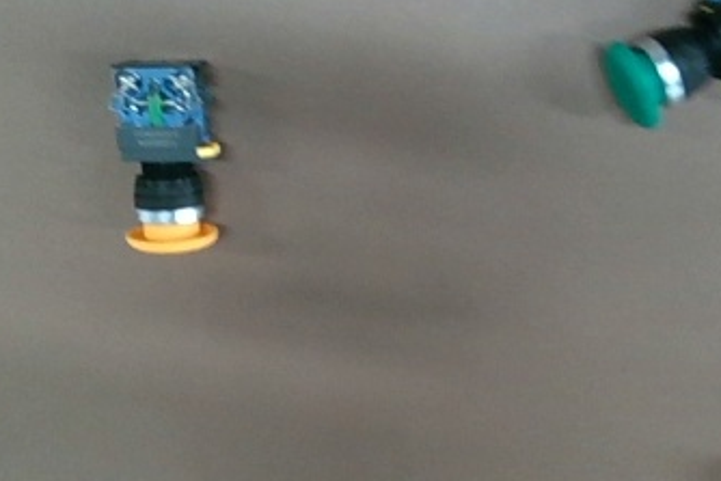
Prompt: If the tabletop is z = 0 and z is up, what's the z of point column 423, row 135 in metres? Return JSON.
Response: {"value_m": 0.000}

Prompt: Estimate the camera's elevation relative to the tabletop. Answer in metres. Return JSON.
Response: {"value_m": 0.358}

